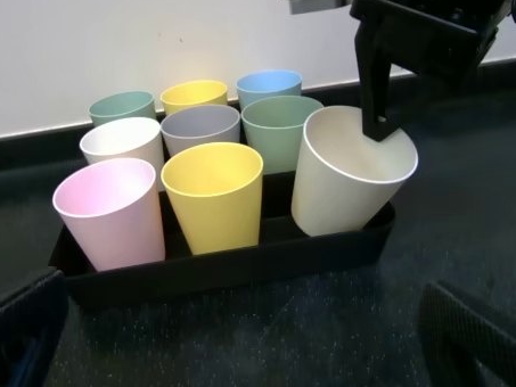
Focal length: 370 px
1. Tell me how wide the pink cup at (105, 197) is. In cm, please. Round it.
That'd be about 6 cm.
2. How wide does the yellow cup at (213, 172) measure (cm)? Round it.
Just about 6 cm.
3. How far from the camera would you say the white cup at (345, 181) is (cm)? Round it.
The depth is 23 cm.
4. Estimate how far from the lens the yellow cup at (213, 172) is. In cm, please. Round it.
Depth: 30 cm.
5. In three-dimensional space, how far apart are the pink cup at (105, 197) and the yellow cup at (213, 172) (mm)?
The distance is about 90 mm.
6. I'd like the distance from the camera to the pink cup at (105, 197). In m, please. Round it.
I'd say 0.30 m.
